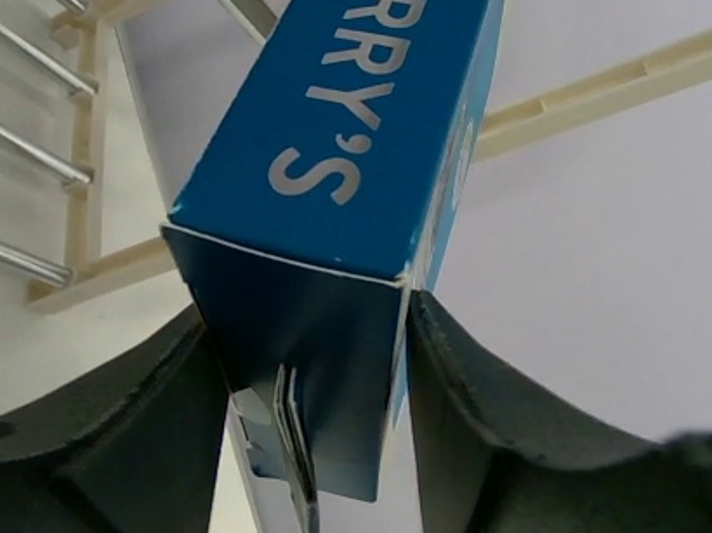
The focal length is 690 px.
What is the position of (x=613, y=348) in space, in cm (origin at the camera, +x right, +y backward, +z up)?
(15.8, -42.5, -5.0)

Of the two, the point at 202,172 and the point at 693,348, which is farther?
the point at 693,348

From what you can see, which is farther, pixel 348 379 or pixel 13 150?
pixel 13 150

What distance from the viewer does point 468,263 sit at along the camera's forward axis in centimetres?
44.9

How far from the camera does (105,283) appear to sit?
31.4 cm

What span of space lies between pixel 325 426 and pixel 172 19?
456 mm

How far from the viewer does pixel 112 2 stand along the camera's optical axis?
38.7 cm

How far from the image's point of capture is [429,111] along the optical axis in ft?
0.313

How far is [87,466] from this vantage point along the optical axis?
0.205ft

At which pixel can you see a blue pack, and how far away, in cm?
(367, 129), 9.4 cm

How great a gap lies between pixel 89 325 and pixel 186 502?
0.282m

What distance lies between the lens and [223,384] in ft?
0.410

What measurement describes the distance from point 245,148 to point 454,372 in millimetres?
42

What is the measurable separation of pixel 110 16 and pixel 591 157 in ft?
0.992

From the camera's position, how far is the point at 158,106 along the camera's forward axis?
0.511m

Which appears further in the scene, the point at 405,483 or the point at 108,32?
the point at 405,483

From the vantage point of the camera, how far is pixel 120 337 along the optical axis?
376 millimetres

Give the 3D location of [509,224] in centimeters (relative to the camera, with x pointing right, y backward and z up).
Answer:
(9.8, -43.9, 2.7)
